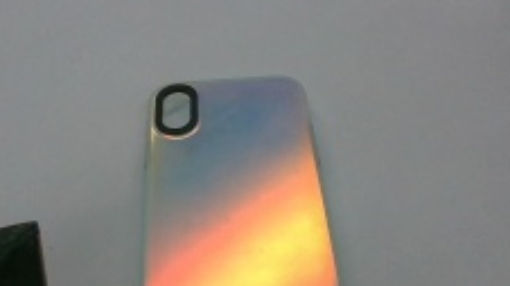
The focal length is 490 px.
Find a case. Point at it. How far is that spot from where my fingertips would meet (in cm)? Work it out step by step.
Where the fingertips would meet: at (287, 235), depth ≈ 11.4 cm
Case: at (247, 242), depth ≈ 19.4 cm
Forward = object depth − fingertip depth = 19.4 − 11.4 = 8.0 cm
Right of the fingertips ≈ -0.9 cm
Down from the fingertips ≈ 0.8 cm
Total distance = √(forward² + right² + down²) = √(8.0² + (-0.9)² + 0.8²) = 8.1 cm
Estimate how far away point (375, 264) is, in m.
0.195
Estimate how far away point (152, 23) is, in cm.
27.7
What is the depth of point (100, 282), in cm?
18.8
